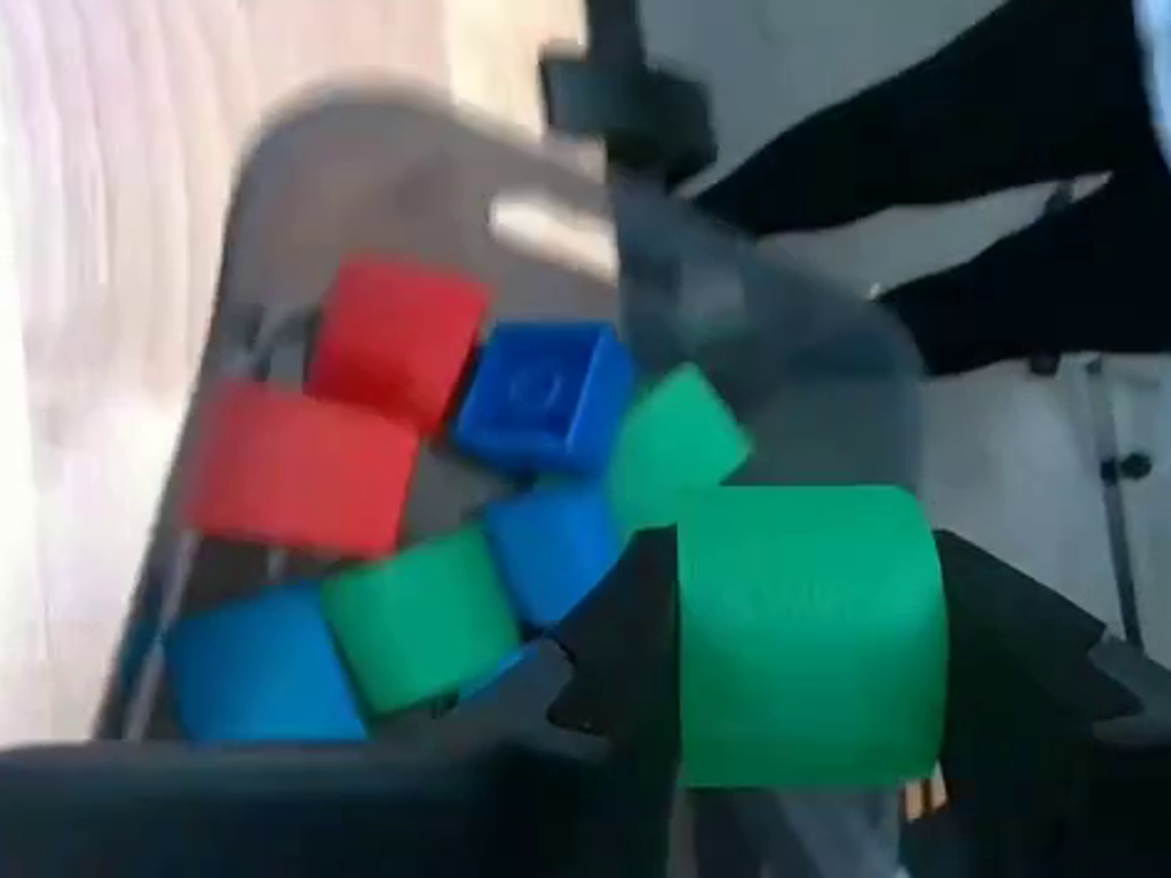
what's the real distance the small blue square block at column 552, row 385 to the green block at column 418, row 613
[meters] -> ~0.057 m.
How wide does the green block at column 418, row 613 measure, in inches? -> ~1.4 in.
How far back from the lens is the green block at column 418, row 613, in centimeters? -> ~17.2 cm.
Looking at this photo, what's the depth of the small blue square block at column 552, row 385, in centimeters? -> ~18.0 cm.
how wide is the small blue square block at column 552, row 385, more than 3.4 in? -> No.
